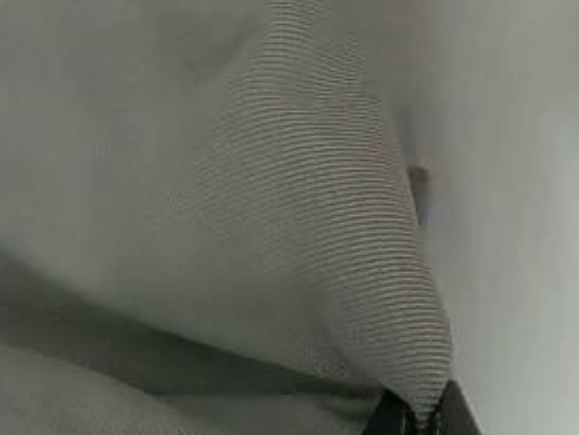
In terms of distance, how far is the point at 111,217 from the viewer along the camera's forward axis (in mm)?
192

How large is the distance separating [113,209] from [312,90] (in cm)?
5.9

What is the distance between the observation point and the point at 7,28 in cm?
22.3

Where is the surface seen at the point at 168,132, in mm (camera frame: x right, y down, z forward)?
(-24, -17, 180)

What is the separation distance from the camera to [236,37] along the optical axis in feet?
0.558

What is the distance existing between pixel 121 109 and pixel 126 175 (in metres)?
0.015

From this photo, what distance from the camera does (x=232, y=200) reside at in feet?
0.537

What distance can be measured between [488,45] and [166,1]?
142mm

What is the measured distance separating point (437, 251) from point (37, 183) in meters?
0.132

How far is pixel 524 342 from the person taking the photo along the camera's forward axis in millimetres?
289

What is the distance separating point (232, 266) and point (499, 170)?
150 millimetres

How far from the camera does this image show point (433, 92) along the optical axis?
28.2cm

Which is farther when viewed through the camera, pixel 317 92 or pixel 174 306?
pixel 174 306

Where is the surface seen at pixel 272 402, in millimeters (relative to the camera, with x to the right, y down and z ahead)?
(-3, 39, 174)

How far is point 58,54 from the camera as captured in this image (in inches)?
8.29

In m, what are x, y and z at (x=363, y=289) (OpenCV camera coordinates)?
(0.013, 0.012, 0.140)

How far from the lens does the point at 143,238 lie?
18.5 cm

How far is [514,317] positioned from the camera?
11.33 inches

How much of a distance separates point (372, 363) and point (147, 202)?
0.068 meters
